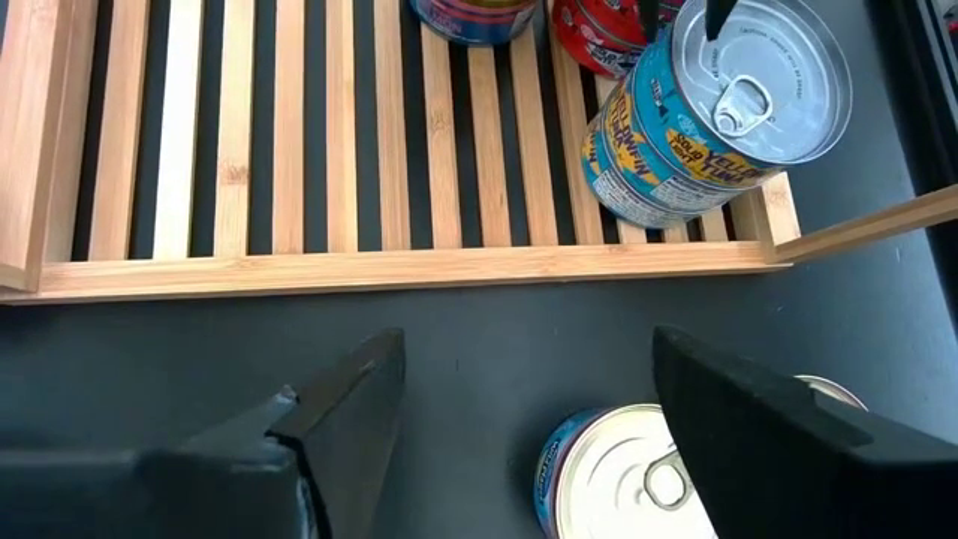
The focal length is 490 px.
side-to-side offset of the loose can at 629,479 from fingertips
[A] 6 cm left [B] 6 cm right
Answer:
B
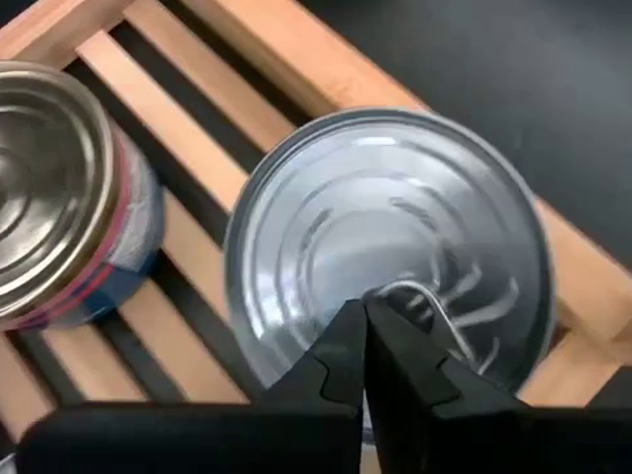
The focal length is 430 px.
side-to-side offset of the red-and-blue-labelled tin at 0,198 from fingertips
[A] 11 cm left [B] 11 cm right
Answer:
A
